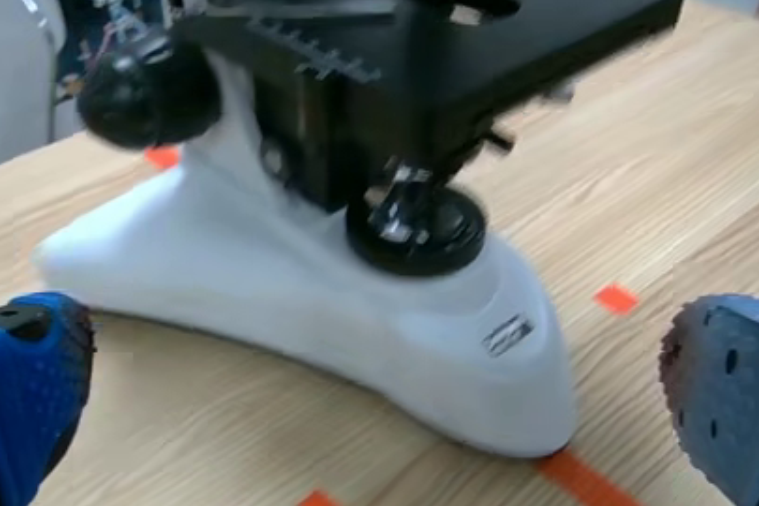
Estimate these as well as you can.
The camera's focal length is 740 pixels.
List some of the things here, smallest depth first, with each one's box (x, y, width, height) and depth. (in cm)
- small orange tape square: [594, 285, 45, 30], 41.1 cm
- small orange tape square: [146, 148, 34, 23], 54.8 cm

